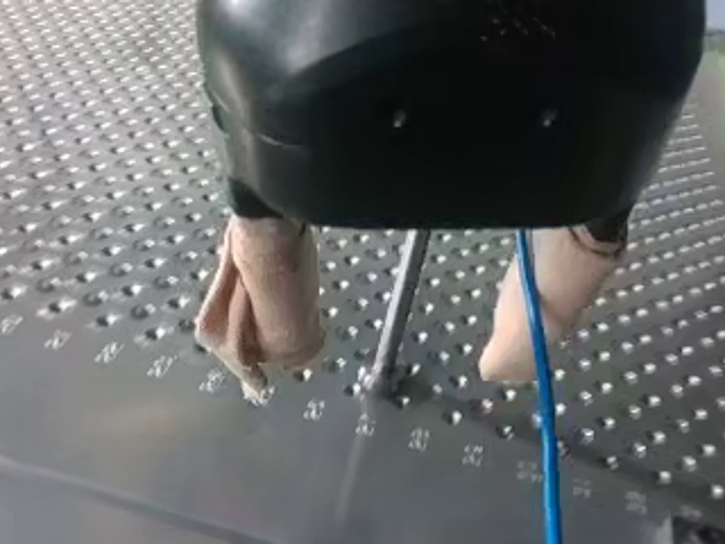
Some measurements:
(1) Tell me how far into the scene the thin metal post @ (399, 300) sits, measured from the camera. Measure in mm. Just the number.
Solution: 241
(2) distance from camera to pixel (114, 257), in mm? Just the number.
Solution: 301
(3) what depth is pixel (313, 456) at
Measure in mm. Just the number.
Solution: 235
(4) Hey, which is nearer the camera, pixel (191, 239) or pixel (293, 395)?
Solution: pixel (293, 395)
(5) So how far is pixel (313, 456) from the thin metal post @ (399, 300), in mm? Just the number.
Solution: 62
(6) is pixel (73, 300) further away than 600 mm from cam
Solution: No
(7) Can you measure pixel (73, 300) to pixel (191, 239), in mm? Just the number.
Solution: 63
